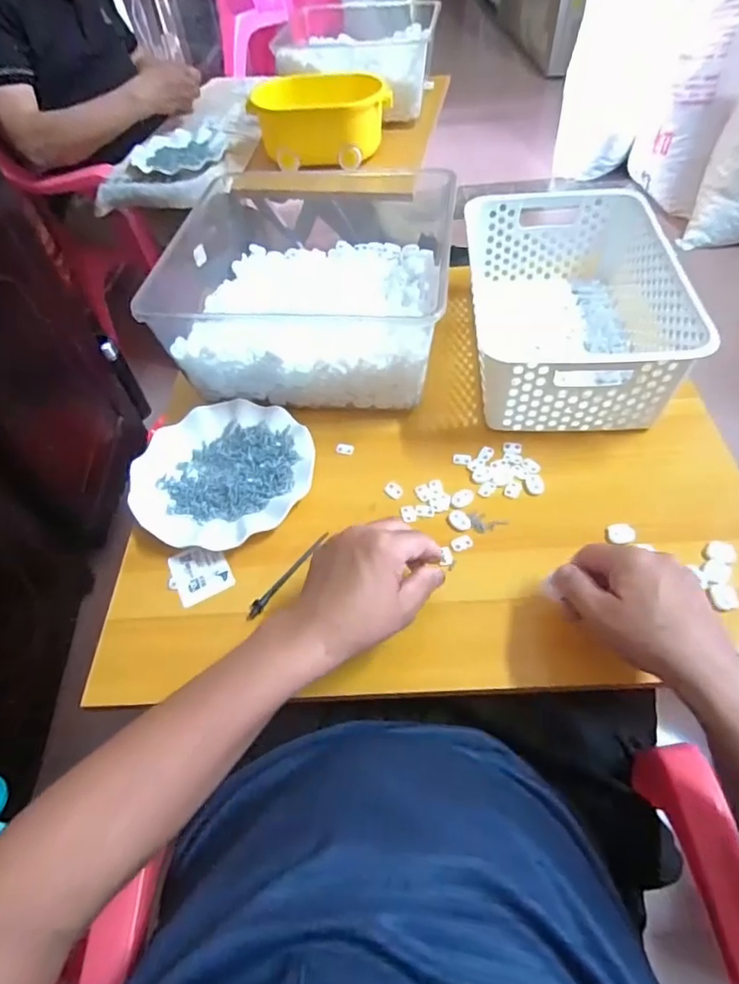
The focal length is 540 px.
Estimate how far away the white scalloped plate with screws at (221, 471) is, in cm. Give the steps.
Edge pixels: (130, 472), (314, 472)
Real size across the line of sight ~ 19.1 cm
Size in pixels = 314 - 130 = 184 px
Depth = focal length * real size / size in pixels = 540 * 19.1 / 184 = 56.1 cm
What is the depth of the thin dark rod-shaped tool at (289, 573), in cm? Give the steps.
Edge pixels: (325, 534), (249, 619)
Real size across the line of sight ~ 10.4 cm
Size in pixels = sqrt((325 - 249)**2 + (619 - 534)**2) = 114 px
Depth = focal length * real size / size in pixels = 540 * 10.4 / 114 = 49.3 cm
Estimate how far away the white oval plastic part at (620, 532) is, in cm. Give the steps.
Edge pixels: (604, 534), (636, 534)
Real size across the line of sight ~ 2.9 cm
Size in pixels = 636 - 604 = 32 px
Depth = focal length * real size / size in pixels = 540 * 2.9 / 32 = 48.9 cm
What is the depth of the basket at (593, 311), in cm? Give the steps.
Edge pixels: (474, 325), (715, 327)
Real size across the line of sight ~ 27.3 cm
Size in pixels = sqrt((715 - 474)**2 + (327 - 325)**2) = 241 px
Depth = focal length * real size / size in pixels = 540 * 27.3 / 241 = 61.2 cm
